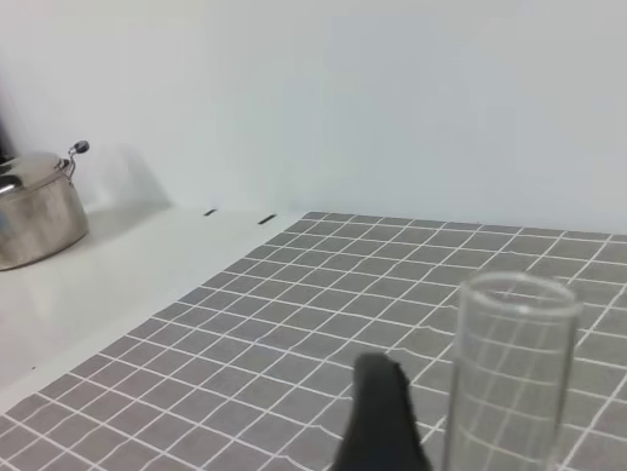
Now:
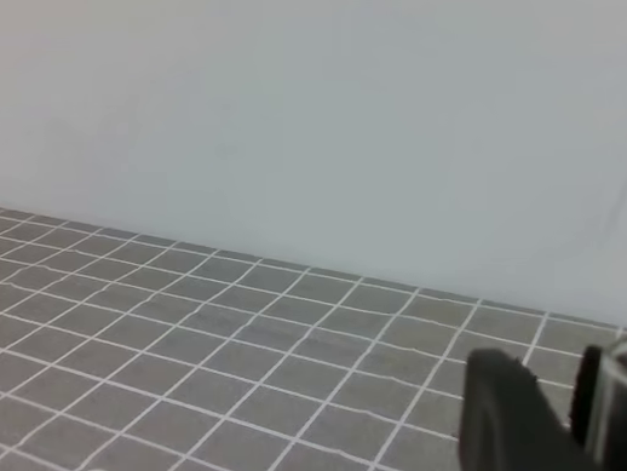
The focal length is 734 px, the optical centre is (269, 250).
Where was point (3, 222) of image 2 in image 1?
[418, 231]
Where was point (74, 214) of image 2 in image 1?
[488, 218]
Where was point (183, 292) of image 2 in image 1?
out of view
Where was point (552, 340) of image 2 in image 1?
out of view
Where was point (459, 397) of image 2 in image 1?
out of view
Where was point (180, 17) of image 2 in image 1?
[623, 24]
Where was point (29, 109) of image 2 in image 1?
[443, 128]
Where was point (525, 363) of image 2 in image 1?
out of view
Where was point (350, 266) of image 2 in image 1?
out of view
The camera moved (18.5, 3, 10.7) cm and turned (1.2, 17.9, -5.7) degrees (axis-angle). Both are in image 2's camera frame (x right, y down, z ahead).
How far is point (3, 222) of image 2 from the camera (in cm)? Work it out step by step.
Same point in image 1: (418, 231)
Lens distortion: small
Corrected for the turn = (418, 231) rotated by (-1.2, -17.9, 5.7) degrees = (187, 250)
Parallax in x = 187 - 3 = 184 px
Pixels from centre = 187 - 269 = -82 px
Depth = (focal length × move right - pixels from centre × move ahead) / parallax = (734 × 18.5 - (-82) × 10.7) / 184 = (13579 - (-877.4)) / 184 = 14456.4 / 184 = 78.6 cm
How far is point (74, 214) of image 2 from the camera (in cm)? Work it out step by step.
Same point in image 1: (488, 218)
Lens distortion: small
Corrected for the turn = (488, 218) rotated by (-1.2, -17.9, 5.7) degrees = (254, 244)
Parallax in x = 254 - 74 = 180 px
Pixels from centre = 254 - 269 = -15 px
Depth = (focal length × move right - pixels from centre × move ahead) / parallax = (734 × 18.5 - (-15) × 10.7) / 180 = (13579 - (-160.5)) / 180 = 13739.5 / 180 = 76.3 cm
